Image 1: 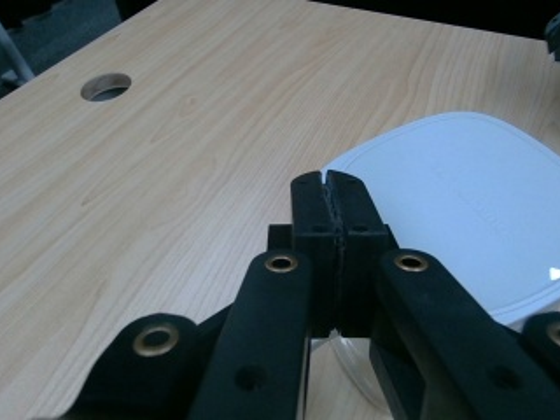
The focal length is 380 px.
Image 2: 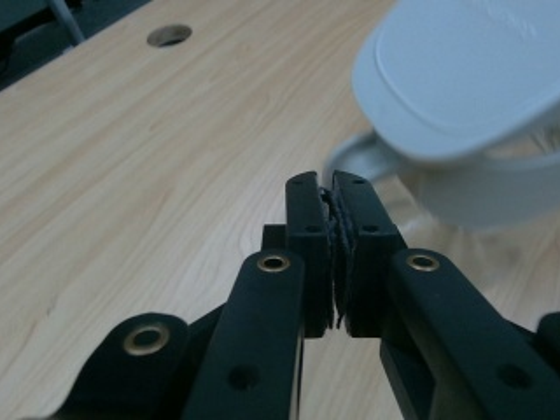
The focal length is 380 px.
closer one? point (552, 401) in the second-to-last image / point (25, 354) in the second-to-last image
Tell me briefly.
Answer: Going with point (552, 401) in the second-to-last image.
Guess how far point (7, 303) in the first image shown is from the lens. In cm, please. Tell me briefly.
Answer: About 24.0 cm.
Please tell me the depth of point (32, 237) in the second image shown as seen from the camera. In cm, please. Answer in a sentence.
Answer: Point (32, 237) in the second image shown sits about 26.3 cm away.
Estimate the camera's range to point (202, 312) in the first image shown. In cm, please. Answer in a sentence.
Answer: That's 22.6 cm.
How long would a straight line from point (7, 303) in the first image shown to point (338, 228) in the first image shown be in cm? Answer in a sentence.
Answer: They're about 24.2 cm apart.
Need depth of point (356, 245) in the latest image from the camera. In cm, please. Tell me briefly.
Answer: Somewhere near 8.1 cm.
